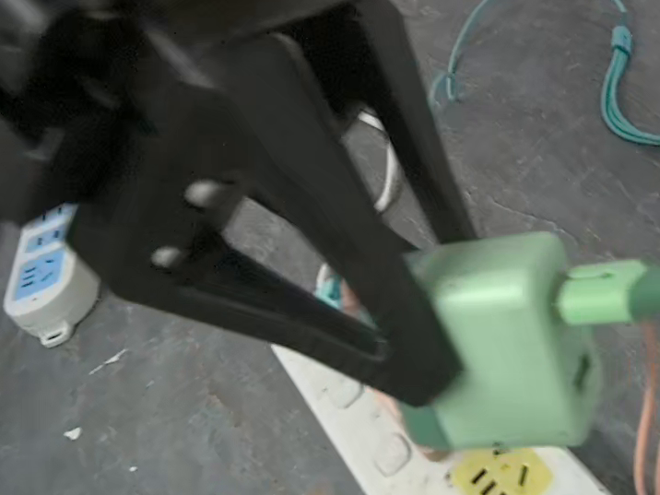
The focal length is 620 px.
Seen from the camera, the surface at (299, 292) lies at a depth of 0.15 m.
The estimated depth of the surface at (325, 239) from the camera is 0.12 m.
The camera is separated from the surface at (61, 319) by 0.47 m.
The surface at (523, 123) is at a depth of 0.43 m.
